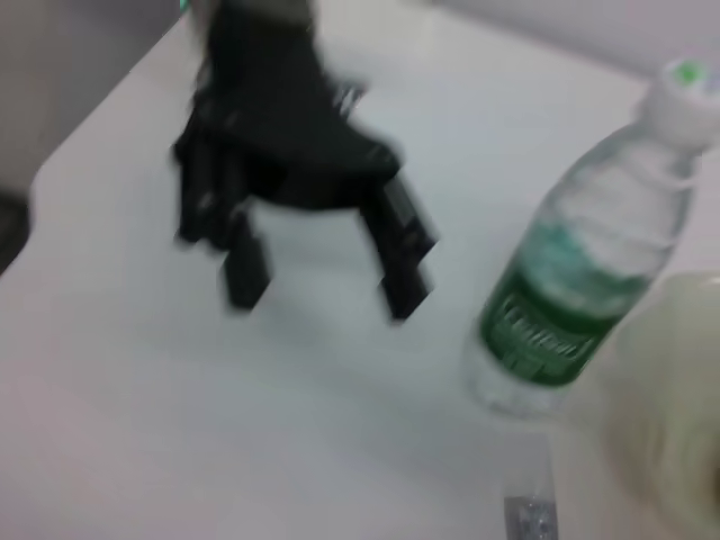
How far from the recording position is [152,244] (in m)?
0.39

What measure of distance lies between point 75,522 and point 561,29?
644 mm

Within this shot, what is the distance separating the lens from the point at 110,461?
0.961ft

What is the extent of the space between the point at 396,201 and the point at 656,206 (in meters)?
0.10

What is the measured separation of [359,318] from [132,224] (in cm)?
14.3

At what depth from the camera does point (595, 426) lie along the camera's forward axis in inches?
14.76

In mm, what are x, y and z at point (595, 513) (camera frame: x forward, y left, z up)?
(335, -111, -118)

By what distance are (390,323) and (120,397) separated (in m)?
0.15

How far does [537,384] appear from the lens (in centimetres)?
32.8

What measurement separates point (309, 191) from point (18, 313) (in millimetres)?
163

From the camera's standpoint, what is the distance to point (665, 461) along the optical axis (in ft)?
1.13

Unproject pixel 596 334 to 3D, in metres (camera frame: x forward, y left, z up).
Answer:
(0.308, -0.103, -0.028)

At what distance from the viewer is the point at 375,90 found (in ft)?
1.90

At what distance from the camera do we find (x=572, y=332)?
30.3cm

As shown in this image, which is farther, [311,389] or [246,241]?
[311,389]

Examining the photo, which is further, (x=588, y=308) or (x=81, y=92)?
(x=81, y=92)

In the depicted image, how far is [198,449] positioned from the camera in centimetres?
30.6

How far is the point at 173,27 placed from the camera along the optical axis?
566 millimetres

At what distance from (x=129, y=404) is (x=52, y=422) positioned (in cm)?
3.2

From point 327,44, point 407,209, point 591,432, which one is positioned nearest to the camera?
point 407,209

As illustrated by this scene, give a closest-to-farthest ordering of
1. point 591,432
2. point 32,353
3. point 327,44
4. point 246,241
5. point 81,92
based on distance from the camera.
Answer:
1. point 246,241
2. point 32,353
3. point 591,432
4. point 327,44
5. point 81,92

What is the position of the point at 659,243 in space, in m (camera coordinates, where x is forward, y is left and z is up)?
(0.279, -0.119, 0.011)
